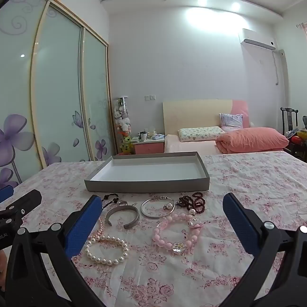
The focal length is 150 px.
what is distance of the grey cuff at <122, 215> to the camera
Write numbers in words. -> twenty-eight centimetres
Which is further off, point <97, 98> or the shallow grey tray at <149, 186>? -> point <97, 98>
What's the depth of point <225, 73> in this frame? Write numbers in words. -> two hundred one centimetres
Is point <140, 222> less than 20 centimetres from the camera? -> nope
Which of the two, point <165, 204> or point <191, 42>, is further from the camera? -> point <191, 42>
How far away does point <243, 81> sit from the point where this was shot? Write numbers in words. -> two hundred one centimetres
In this picture, how far from the camera is point <123, 78>? Write numbers in words. -> two hundred twenty-two centimetres
